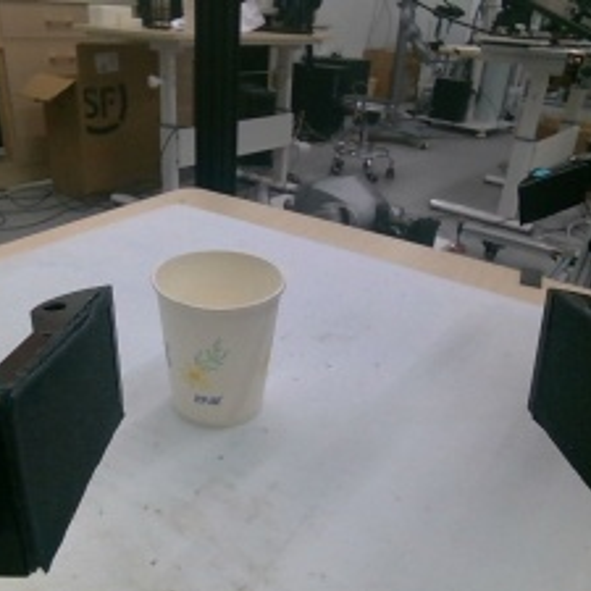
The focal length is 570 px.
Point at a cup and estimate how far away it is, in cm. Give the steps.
Location: (219, 287)
Edge pixels: (218, 250), (218, 424)
Size in pixels = 424 - 250 = 174 px
Actual size ≈ 10.0 cm
Distance = focal length × actual size / size in pixels = 570 × 10.0 / 174 = 32.8 cm
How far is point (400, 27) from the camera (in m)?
4.723
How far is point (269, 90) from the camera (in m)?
2.963
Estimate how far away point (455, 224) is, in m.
2.600
